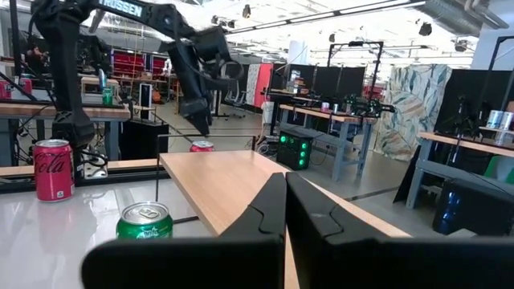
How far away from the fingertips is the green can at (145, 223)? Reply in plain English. Measured at the fingertips, my distance to the green can at (145, 223) is 248 millimeters.
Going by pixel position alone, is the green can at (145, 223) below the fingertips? Yes.
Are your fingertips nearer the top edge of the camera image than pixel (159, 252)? Yes.
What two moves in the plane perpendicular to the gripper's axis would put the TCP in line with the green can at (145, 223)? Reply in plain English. Aligning the claw with the green can at (145, 223) in the gripper frame takes 140 millimeters left and 136 millimeters down.
